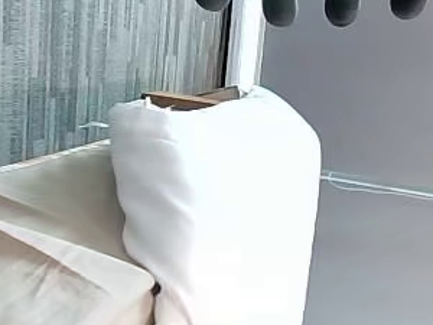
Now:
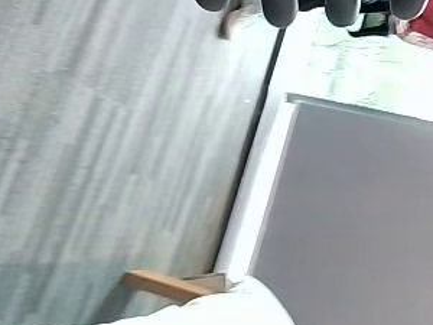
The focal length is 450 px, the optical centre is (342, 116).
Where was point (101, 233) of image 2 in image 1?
[109, 58]
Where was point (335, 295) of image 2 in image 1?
[340, 97]
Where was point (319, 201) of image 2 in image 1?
[313, 12]
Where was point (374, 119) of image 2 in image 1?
out of view
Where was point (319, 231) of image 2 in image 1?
[317, 41]
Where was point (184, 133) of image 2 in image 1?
out of view
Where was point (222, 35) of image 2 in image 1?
out of view
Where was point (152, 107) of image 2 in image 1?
out of view
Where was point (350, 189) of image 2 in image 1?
out of view
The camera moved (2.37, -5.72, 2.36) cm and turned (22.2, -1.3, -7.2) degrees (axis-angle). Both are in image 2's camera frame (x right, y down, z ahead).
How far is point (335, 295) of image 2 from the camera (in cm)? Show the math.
Match in image 1: (340, 97)
Lens distortion: small
With the camera's turn undone = (340, 97) rotated by (-22.2, 1.3, 7.2) degrees = (342, 278)
Disparity in y = 278 − 295 = -17 px
Pixels from centre = 278 − 116 = 162 px
Depth = (focal length × move down − pixels from centre × move ahead) / disparity = (450 × (-5.72) − 162 × 2.36) / (-17) = (-2574 − 382.32) / (-17) = -2956.32 / (-17) = 173.9 cm
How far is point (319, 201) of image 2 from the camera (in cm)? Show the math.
Match in image 1: (313, 12)
Lens distortion: small
With the camera's turn undone = (313, 12) rotated by (-22.2, 1.3, 7.2) degrees = (326, 186)
Disparity in y = 186 − 201 = -15 px
Pixels from centre = 186 − 116 = 70 px
Depth = (focal length × move down − pixels from centre × move ahead) / disparity = (450 × (-5.72) − 70 × 2.36) / (-15) = (-2574 − 165.2) / (-15) = -2739.2 / (-15) = 182.6 cm
